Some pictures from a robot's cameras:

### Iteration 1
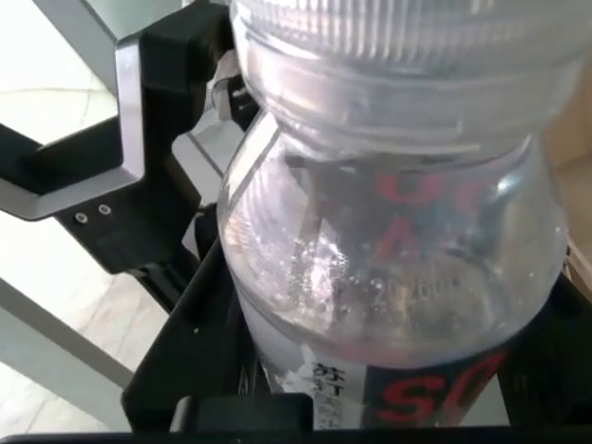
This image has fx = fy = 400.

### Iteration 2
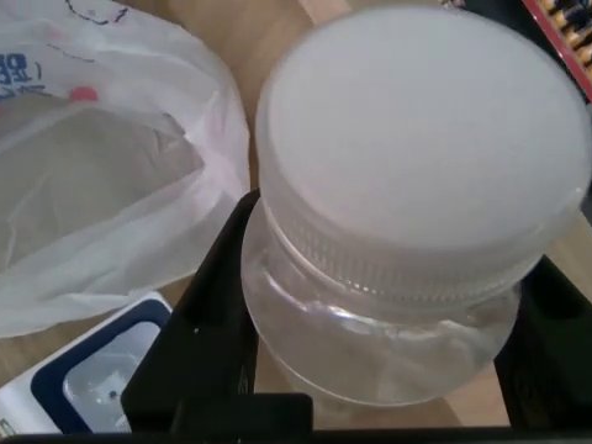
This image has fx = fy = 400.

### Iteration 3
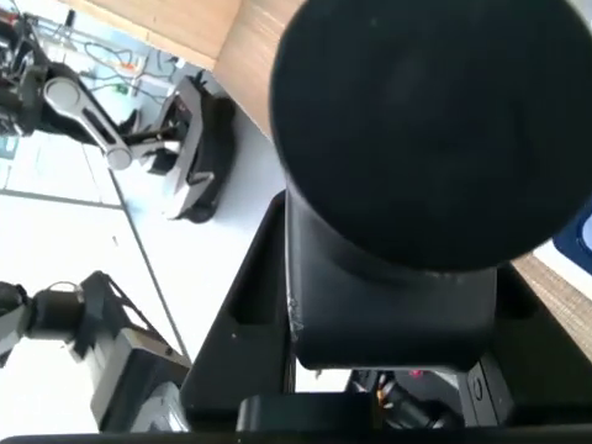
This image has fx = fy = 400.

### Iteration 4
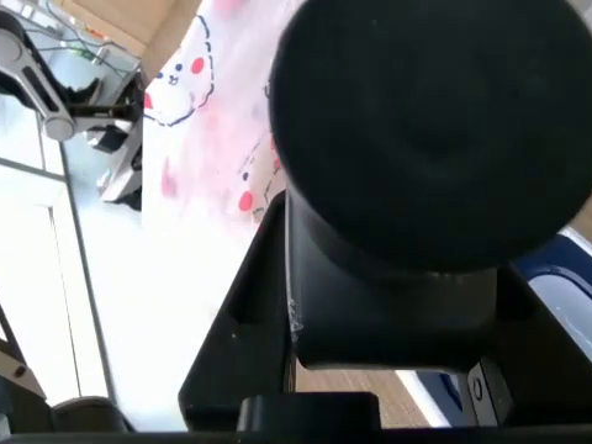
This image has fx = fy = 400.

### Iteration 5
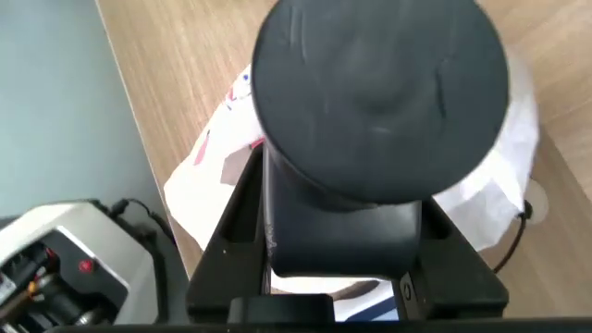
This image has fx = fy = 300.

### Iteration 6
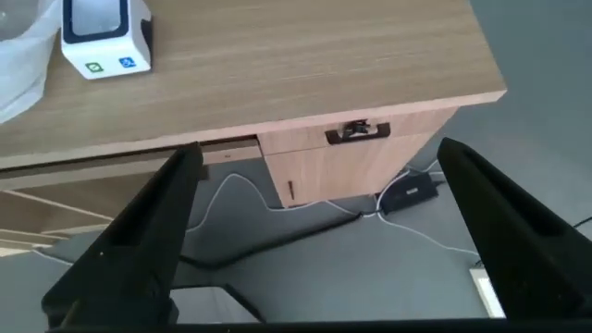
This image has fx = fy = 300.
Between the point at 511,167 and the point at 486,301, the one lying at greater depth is the point at 511,167.
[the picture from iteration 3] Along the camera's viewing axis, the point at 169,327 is 2178 mm out.
